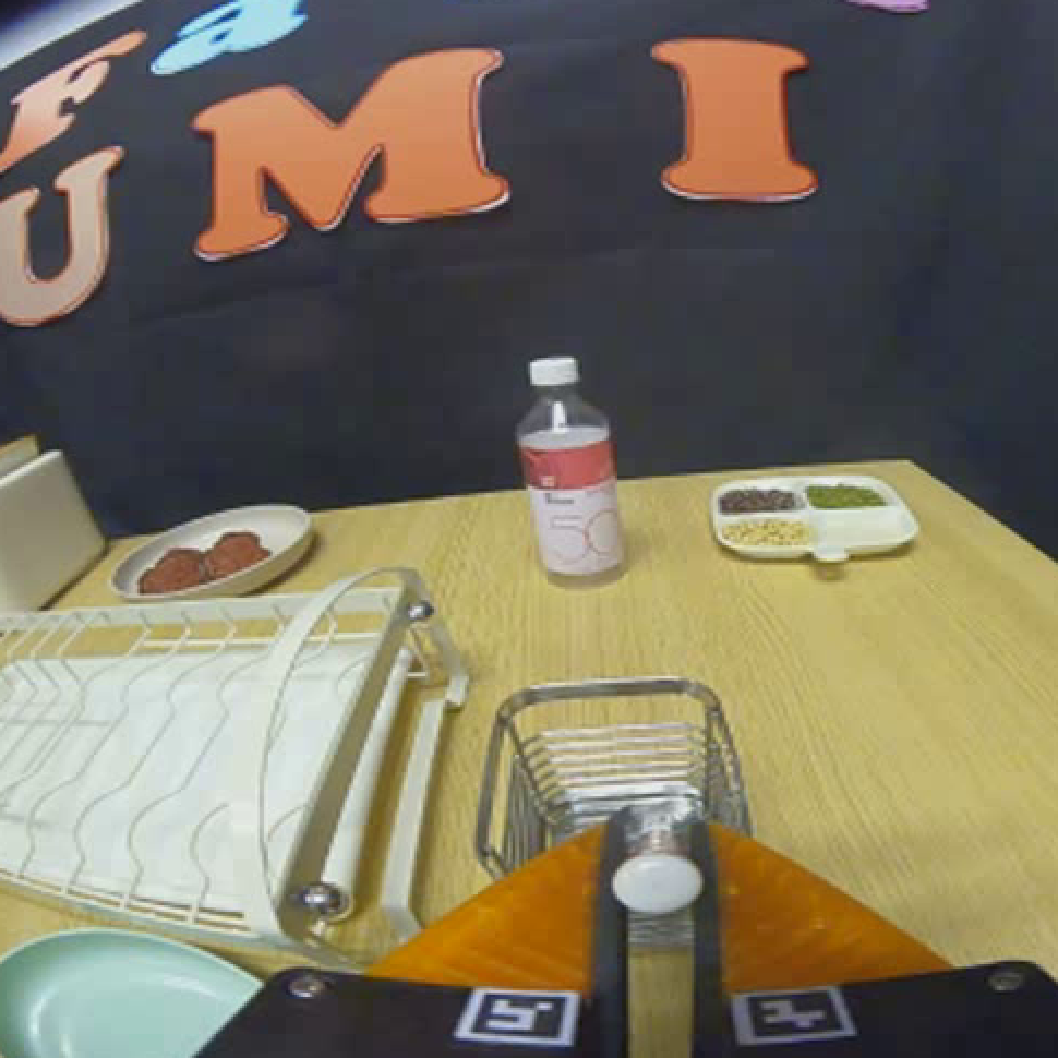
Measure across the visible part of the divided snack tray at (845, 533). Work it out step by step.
Physical size ≈ 16.4 cm
Edge pixels: (712, 518), (915, 518)
Apparent size = 915 − 712 = 203 px
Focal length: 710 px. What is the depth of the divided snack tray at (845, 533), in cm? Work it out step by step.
Distance = focal length × physical size ÷ apparent size = 710 × 16.4 ÷ 203 = 57.4 cm
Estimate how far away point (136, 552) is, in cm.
57.2
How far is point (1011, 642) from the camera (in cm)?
41.5
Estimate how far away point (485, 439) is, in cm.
70.3
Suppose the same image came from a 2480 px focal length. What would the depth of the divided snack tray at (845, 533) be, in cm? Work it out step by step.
Distance = focal length × physical size ÷ apparent size = 2480 × 16.4 ÷ 203 = 200.4 cm
